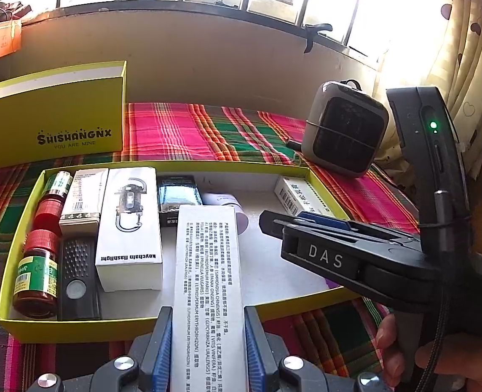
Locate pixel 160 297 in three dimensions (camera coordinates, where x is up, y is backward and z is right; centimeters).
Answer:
(-6.6, -15.6, -5.3)

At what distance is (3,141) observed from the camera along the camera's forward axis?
0.681ft

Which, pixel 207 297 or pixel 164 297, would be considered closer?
pixel 207 297

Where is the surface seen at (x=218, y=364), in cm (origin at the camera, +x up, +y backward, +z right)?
(-6.5, -8.5, -0.7)

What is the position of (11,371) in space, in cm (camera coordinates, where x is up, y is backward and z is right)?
(-10.0, -8.1, -13.9)

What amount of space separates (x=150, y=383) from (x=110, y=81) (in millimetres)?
277

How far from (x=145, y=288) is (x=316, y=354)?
0.423 feet

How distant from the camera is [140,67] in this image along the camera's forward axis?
495 millimetres

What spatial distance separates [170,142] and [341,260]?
27.8 cm

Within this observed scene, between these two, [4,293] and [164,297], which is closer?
[4,293]

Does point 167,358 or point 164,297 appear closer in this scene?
point 167,358

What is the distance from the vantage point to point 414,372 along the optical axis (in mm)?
93

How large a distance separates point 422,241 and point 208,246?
0.104m

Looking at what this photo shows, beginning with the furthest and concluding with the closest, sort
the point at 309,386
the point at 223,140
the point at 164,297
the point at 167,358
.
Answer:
the point at 223,140 → the point at 164,297 → the point at 167,358 → the point at 309,386

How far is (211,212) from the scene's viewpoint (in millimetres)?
143

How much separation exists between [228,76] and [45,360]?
1.980 ft

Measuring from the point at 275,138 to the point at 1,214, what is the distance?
40.7cm

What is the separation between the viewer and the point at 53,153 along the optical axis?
0.823 feet

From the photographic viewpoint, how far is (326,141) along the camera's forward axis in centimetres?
35.9

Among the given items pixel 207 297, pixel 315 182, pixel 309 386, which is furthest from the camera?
pixel 315 182

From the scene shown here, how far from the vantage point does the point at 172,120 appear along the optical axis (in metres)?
0.400

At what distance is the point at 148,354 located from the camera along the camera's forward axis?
0.071m

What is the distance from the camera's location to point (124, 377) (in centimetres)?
5.9
